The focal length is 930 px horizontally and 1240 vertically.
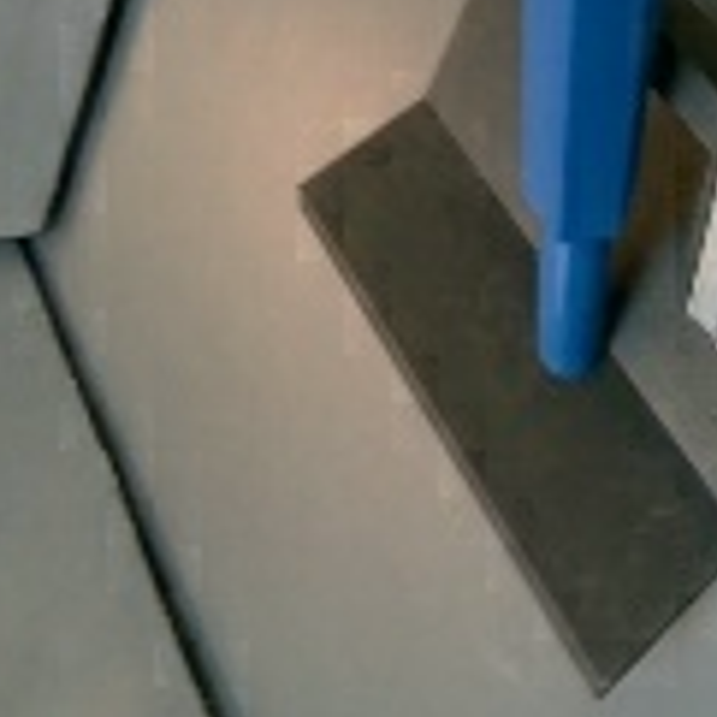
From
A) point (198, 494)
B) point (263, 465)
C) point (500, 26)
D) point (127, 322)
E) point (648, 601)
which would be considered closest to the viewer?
point (648, 601)

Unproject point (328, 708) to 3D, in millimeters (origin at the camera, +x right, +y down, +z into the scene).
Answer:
(-8, 81, 295)

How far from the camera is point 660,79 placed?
0.155 m

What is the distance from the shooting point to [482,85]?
234 mm

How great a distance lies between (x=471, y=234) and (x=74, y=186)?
0.736ft

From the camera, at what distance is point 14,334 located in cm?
40.3

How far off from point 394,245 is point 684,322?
72 mm

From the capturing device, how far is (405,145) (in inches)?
9.52

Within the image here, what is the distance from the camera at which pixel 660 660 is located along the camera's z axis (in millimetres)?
213

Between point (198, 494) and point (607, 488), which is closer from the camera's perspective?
point (607, 488)

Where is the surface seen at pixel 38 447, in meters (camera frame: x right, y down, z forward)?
(-0.123, 0.025, 0.380)

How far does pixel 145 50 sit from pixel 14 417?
0.122 meters

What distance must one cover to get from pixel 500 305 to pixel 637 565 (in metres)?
0.056

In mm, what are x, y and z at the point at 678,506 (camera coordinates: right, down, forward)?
(69, 24, 194)

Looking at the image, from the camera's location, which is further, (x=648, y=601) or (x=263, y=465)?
(x=263, y=465)

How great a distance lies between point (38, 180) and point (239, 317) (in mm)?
126

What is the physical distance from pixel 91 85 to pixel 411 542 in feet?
0.684

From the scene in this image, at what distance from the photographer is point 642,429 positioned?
20.2 centimetres

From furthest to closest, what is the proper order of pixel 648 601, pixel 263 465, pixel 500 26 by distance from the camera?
1. pixel 263 465
2. pixel 500 26
3. pixel 648 601

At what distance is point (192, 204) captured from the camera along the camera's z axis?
13.30 inches

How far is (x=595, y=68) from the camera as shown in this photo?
0.139 metres

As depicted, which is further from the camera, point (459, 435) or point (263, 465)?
point (263, 465)

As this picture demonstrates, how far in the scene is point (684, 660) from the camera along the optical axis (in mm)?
208
